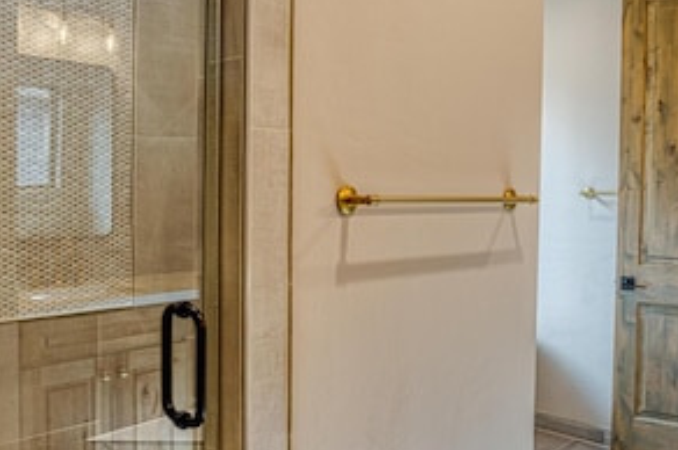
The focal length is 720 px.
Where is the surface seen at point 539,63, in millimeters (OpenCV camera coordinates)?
(579, -462, 1991)

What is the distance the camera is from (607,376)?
355cm

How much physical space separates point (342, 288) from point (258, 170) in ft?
1.04

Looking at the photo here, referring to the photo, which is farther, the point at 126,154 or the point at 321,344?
the point at 126,154

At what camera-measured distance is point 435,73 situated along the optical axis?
166 cm

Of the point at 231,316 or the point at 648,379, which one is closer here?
the point at 231,316

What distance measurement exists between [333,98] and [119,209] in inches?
44.3

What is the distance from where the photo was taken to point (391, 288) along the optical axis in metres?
1.59

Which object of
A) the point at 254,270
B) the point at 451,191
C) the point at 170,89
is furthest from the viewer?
the point at 170,89

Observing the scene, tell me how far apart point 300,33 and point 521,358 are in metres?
1.13

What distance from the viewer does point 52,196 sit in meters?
2.31

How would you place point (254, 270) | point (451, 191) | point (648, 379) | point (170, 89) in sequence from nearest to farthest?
point (254, 270) → point (451, 191) → point (170, 89) → point (648, 379)

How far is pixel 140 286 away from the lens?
2.26 meters

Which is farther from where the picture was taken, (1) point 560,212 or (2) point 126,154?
(1) point 560,212

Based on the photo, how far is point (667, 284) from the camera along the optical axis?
10.6 feet

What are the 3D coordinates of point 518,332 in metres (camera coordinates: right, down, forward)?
(0.51, 0.30, 1.98)

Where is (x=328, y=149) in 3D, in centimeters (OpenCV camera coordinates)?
(-1, -15, 145)

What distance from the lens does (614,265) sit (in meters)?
3.49

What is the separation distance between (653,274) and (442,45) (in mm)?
2130

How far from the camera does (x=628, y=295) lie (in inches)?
132

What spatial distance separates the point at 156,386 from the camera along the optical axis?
83.7 inches

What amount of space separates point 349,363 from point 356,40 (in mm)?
673

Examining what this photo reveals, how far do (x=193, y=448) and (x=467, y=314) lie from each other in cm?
72
